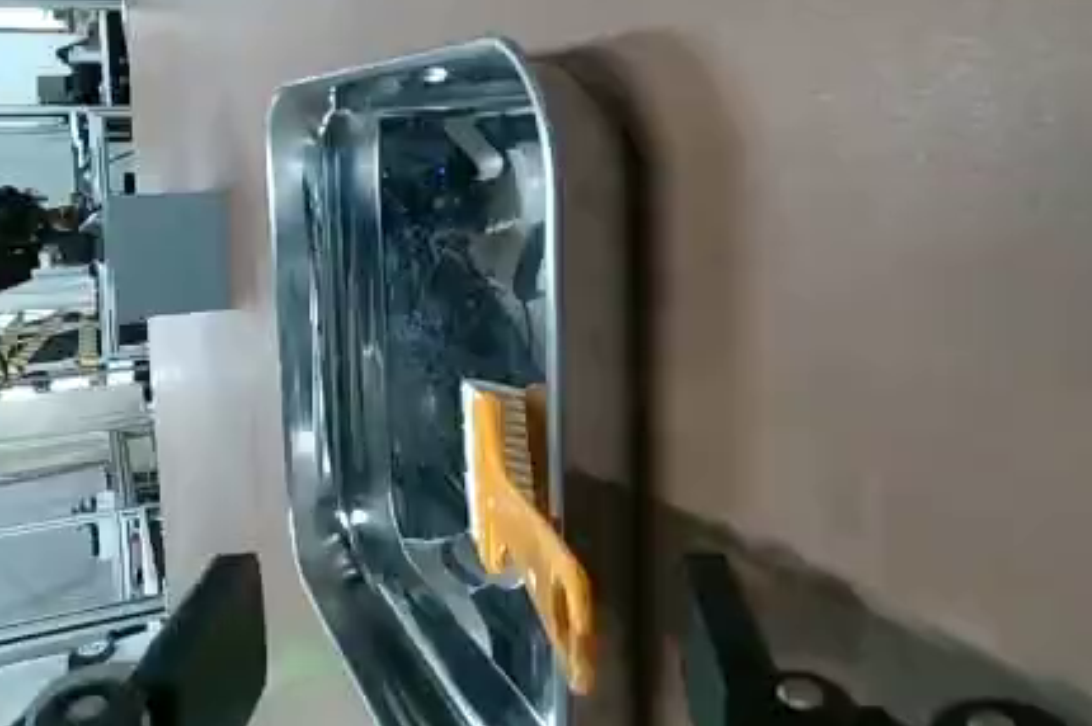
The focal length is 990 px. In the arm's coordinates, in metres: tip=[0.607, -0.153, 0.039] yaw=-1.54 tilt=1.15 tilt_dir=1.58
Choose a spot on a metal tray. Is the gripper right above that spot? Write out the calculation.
Metal tray: at (443, 178)
Spot straight below the gripper: (545, 562)
Offset right in the image: about -0.130 m
Offset up in the image: about 0.057 m
Image right, in the arm's axes = (cos(yaw), sin(yaw)) = (cos(-1.54), sin(-1.54)) = (0.031, -1.000)
Image up, in the arm's axes = (-sin(yaw), cos(yaw)) = (1.000, 0.031)
Move = offset right * image right + offset up * image up = -0.130 * (0.031, -1.000) + 0.057 * (1.000, 0.031) = (0.053, 0.132) m
Target = tip + move = (0.607, -0.153) + (0.053, 0.132) = (0.660, -0.021) m
Distance to move = sqrt(0.053^2 + 0.132^2) = 0.142 m
Lined up (within 0.02 m)? 0.142 >= 0.02, so no
